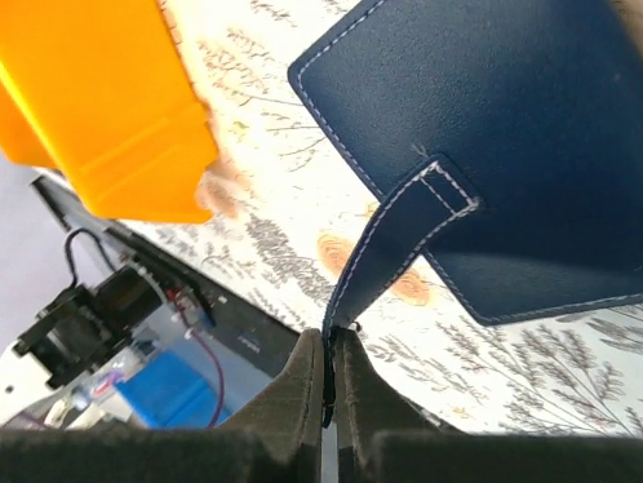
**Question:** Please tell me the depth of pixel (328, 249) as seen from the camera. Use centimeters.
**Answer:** 27.6

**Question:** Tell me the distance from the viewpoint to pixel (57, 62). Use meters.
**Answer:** 0.214

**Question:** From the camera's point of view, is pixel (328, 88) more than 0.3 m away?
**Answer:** no

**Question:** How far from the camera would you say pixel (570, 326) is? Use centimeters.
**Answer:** 18.3

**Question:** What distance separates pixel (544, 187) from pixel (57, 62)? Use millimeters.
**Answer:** 195

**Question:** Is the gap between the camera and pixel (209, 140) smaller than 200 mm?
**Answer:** no

